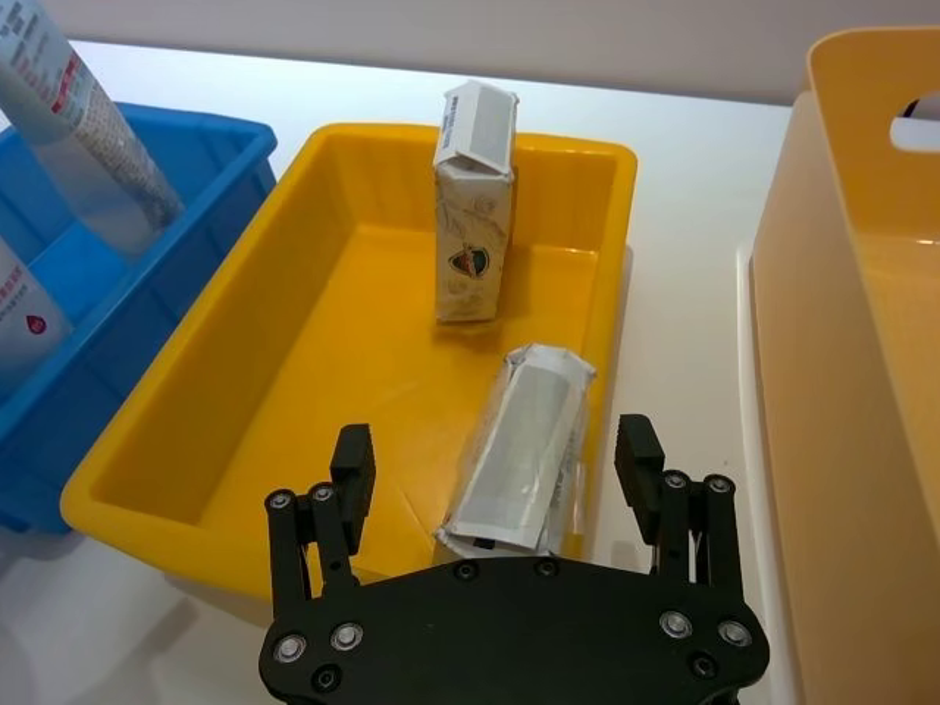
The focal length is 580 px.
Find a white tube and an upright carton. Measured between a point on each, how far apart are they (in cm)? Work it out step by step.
White tube: at (74, 119), depth ≈ 26.7 cm
Upright carton: at (473, 221), depth ≈ 25.3 cm
Difference across the image ≈ 19.3 cm
Depth difference = 26.7 - 25.3 = 1.4 cm
Straight-line distance = √(difference across the image² + depth difference²) = √(19.3² + 1.4²) = 19.4 cm
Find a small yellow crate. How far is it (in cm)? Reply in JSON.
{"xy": [222, 385], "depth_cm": 26.3}
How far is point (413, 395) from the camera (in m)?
0.29
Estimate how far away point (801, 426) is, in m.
0.22
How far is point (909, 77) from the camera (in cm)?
26.8
